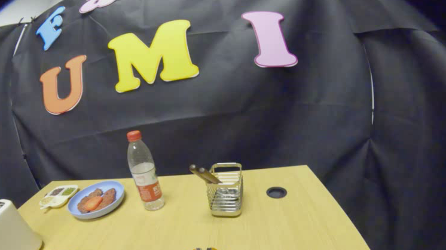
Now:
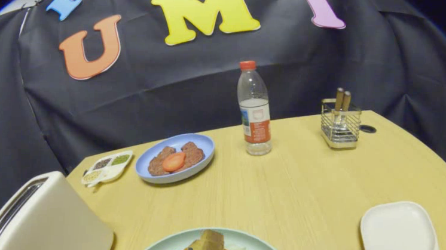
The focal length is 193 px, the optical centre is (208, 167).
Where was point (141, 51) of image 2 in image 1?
[98, 95]
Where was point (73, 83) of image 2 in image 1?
[48, 115]
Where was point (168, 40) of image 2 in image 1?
[117, 88]
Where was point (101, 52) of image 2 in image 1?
[68, 92]
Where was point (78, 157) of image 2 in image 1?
[48, 178]
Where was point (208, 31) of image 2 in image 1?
[151, 79]
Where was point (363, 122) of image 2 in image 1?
[281, 182]
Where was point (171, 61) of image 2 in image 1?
[120, 108]
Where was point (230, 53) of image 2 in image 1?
[168, 102]
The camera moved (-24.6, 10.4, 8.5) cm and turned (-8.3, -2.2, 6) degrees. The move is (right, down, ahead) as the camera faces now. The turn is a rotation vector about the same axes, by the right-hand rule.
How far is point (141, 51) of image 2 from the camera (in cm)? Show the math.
Match in image 1: (98, 95)
Lens distortion: too large to triangulate
Depth by eye ≈ 57.1 cm
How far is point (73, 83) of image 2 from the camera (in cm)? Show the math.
Match in image 1: (48, 115)
Lens distortion: too large to triangulate
Depth by eye ≈ 60.0 cm
